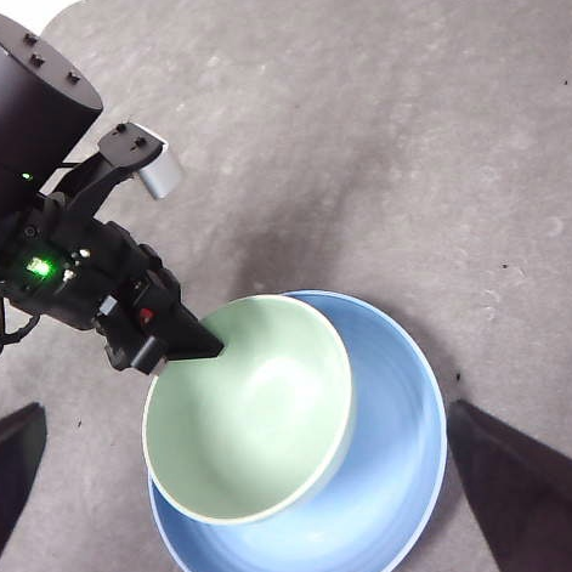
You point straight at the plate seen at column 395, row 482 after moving 8 centimeters right and 15 centimeters down.
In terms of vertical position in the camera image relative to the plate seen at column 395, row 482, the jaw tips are further up.
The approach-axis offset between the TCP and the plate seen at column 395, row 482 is 15 centimeters.
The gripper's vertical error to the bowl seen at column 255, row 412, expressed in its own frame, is 13 centimeters down.
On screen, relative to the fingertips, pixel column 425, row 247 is higher.
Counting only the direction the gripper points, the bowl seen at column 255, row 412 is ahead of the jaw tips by 20 centimeters.
